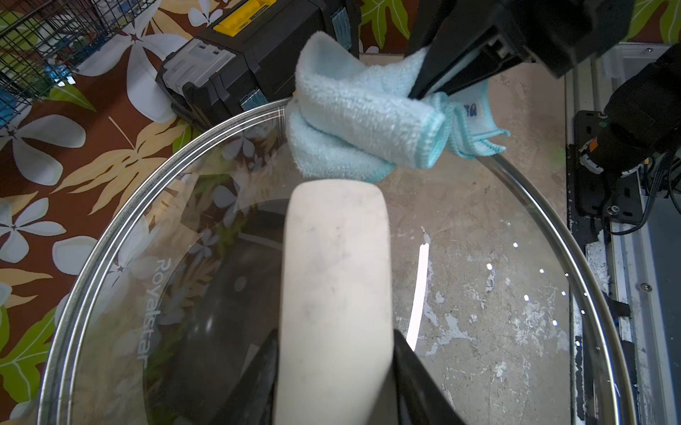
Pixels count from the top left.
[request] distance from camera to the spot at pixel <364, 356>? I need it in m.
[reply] 0.08 m
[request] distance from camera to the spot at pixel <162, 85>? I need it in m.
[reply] 0.43 m
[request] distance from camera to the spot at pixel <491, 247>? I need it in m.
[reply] 0.36 m
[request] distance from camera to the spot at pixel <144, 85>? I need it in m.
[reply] 0.46 m
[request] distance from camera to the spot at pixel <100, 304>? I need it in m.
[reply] 0.15 m
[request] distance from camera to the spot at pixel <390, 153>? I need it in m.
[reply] 0.12 m
